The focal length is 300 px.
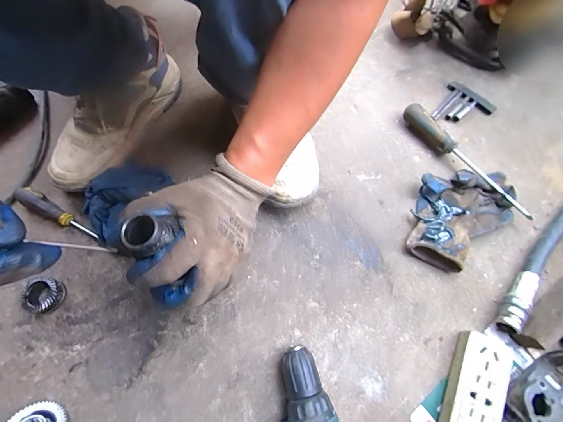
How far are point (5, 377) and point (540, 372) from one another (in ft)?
2.155

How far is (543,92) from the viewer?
55.8cm

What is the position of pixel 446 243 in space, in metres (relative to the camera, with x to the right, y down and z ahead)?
(0.235, 0.046, 0.429)

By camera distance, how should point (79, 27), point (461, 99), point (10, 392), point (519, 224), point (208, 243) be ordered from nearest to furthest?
1. point (208, 243)
2. point (79, 27)
3. point (10, 392)
4. point (519, 224)
5. point (461, 99)

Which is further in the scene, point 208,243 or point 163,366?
point 163,366

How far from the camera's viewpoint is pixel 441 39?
1.992 ft

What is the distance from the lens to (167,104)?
540 mm

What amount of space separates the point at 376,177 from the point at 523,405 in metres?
0.334

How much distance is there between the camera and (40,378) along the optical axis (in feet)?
1.252

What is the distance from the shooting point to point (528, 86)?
21.47 inches

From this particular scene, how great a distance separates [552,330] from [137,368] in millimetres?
514

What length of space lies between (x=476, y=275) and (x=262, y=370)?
32.5cm

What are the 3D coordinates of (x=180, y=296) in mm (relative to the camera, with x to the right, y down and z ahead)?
(-89, 76, 265)

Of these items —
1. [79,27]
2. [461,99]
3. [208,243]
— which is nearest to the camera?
[208,243]

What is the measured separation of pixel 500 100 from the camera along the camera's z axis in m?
0.554

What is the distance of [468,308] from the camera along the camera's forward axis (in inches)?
16.20

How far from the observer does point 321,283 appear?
0.424 m

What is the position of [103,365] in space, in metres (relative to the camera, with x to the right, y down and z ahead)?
(-0.228, 0.198, 0.387)

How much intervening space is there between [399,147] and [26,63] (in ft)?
1.642

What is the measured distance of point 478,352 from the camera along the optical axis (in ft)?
1.201

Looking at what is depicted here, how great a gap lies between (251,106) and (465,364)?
386 mm

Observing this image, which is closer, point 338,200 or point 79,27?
point 79,27

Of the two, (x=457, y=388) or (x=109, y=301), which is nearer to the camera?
(x=457, y=388)
